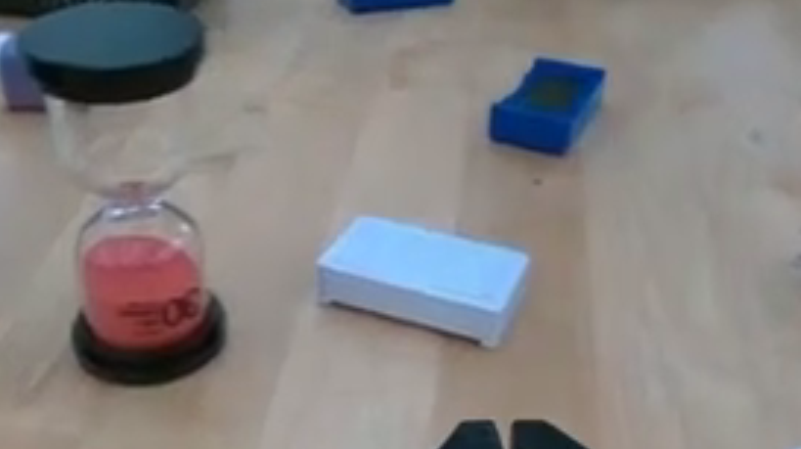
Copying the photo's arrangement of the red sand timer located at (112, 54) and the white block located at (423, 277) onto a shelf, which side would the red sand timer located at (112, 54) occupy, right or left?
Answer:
Left
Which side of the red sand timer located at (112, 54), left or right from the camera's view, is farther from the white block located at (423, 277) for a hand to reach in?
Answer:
Left
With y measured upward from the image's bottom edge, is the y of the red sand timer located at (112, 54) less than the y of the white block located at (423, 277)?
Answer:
No
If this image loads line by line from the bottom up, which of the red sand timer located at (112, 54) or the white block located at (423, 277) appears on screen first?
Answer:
The white block
